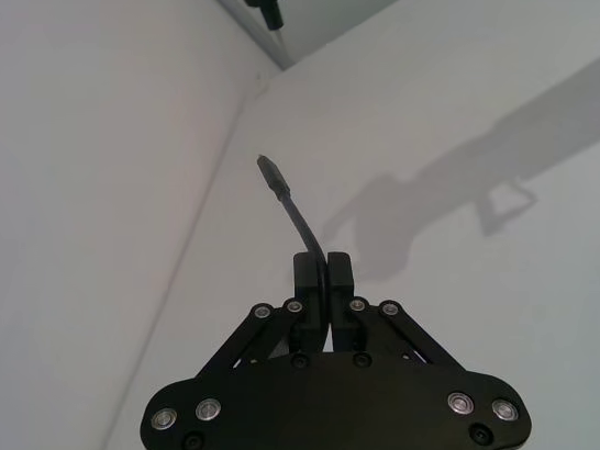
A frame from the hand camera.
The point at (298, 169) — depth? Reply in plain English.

It's roughly 54.0 cm from the lens.

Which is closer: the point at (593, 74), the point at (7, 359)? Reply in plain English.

I'd say the point at (593, 74).

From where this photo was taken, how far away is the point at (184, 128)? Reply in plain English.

The depth is 73.0 cm.

